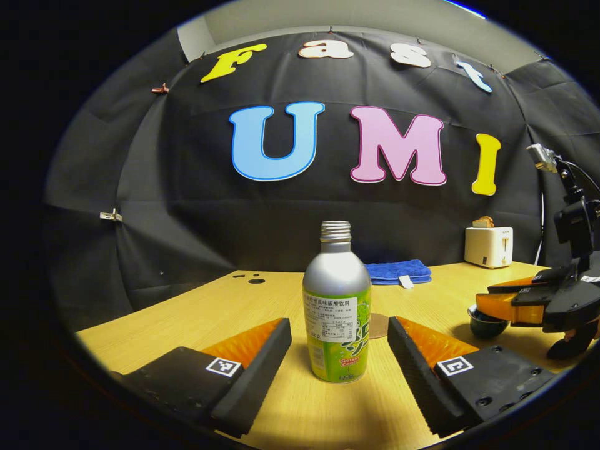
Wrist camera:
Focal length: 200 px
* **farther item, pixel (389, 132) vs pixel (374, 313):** Pixel (389, 132).
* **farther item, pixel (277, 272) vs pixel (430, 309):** Pixel (277, 272).
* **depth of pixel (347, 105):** 54.2 cm.
